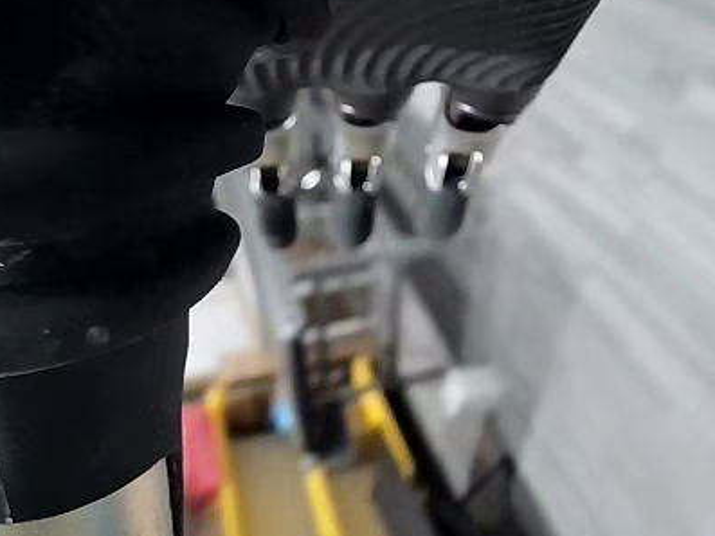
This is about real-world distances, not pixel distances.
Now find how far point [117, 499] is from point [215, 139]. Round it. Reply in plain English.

The vector from point [215, 139] to point [117, 499] has a length of 5 centimeters.

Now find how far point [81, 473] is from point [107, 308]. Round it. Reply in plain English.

The vector from point [107, 308] to point [81, 473] has a length of 3 centimeters.

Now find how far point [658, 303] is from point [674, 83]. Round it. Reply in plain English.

The vector from point [674, 83] to point [658, 303] has a length of 36 centimeters.

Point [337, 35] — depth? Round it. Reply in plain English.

In this image, the depth of point [337, 35] is roughly 8 centimeters.

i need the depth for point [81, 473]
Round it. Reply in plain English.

The depth at point [81, 473] is 7 centimeters.

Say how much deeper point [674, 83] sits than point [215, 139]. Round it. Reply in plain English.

With point [215, 139] set to zero depth, point [674, 83] sits at 84 centimeters.

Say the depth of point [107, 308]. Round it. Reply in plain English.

The depth of point [107, 308] is 6 centimeters.

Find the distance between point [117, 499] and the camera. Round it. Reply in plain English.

Looking through the camera, point [117, 499] is about 7 centimeters away.

